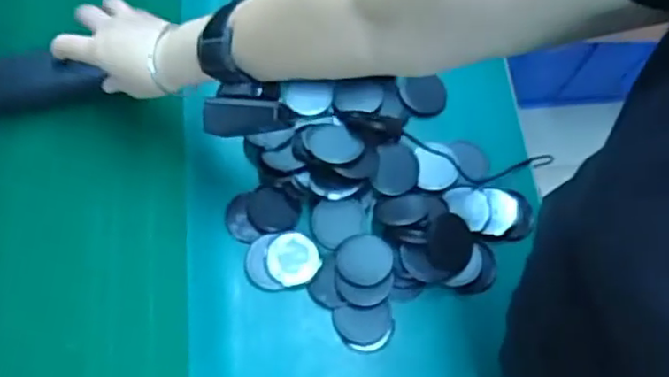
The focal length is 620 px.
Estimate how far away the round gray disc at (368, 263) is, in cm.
56.8
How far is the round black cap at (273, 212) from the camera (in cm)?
58.5
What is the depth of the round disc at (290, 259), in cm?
56.7
